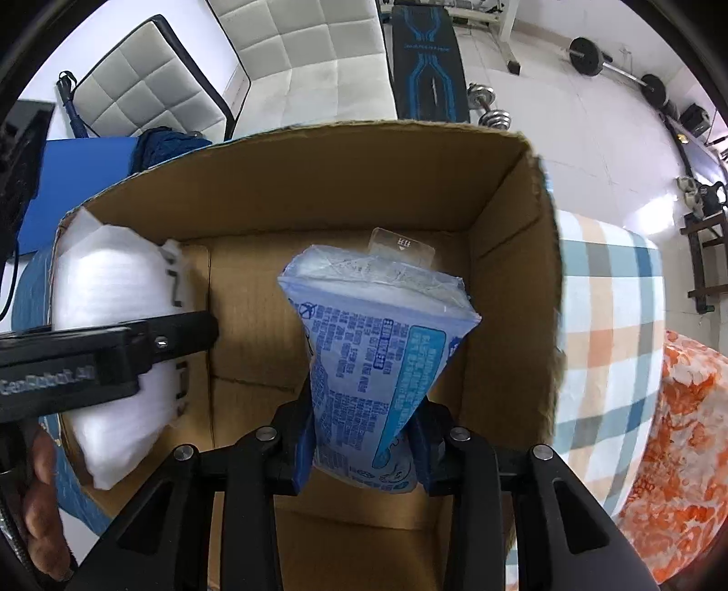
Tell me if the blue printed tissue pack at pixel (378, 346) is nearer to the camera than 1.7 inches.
No.
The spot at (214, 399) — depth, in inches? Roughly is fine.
8 inches.
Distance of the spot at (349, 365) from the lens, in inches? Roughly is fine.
3 inches.
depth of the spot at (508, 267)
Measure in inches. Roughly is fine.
4 inches.
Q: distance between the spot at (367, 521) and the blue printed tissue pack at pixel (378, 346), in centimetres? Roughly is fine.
20 centimetres.
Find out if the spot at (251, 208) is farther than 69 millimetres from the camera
Yes.
